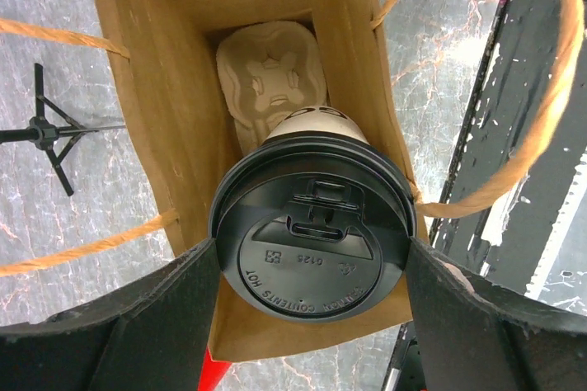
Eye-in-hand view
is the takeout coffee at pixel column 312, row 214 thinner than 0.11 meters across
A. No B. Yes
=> B. Yes
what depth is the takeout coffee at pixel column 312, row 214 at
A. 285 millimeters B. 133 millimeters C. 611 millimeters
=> B. 133 millimeters
